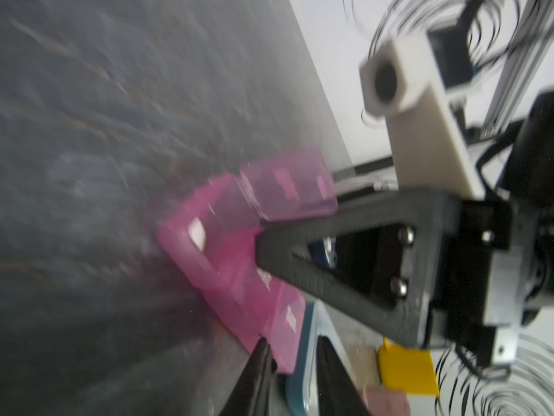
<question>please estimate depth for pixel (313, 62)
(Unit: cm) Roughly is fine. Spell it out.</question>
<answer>forty-five centimetres</answer>
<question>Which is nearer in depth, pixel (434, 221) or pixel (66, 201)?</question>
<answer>pixel (66, 201)</answer>
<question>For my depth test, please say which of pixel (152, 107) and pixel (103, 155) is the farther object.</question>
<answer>pixel (152, 107)</answer>
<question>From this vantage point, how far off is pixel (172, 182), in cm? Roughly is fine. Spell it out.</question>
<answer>ten centimetres</answer>
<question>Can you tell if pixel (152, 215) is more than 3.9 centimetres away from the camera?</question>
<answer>yes</answer>
